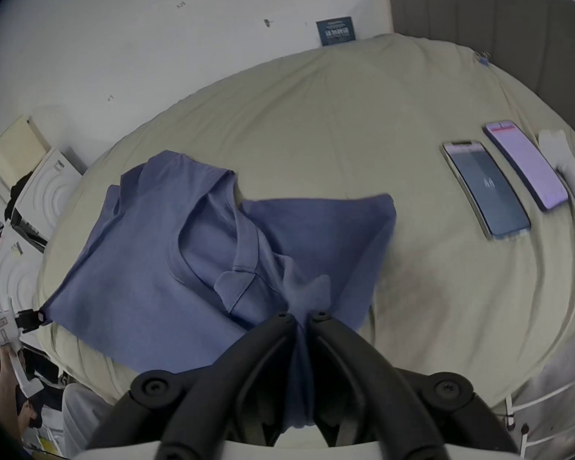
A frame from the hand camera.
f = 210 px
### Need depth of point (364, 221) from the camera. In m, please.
Around 0.188 m.

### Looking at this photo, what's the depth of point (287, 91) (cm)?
Roughly 40.0 cm.

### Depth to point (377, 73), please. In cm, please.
33.7 cm from the camera.

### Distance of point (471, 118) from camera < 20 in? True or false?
true

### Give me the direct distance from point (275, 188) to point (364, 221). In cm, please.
About 11.4 cm apart.

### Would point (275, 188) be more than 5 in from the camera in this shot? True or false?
true

